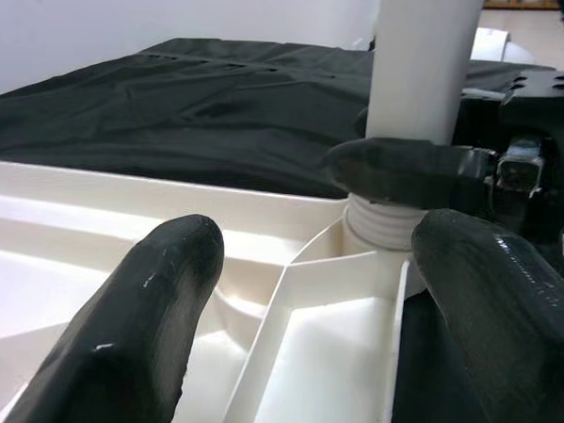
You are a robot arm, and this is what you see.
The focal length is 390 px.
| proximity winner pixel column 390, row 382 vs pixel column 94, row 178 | pixel column 390, row 382 |
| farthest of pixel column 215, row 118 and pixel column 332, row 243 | pixel column 215, row 118 |
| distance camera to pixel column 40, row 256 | 9.3 inches |
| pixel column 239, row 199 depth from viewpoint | 8.9 inches |
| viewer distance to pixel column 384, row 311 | 6.9 inches |
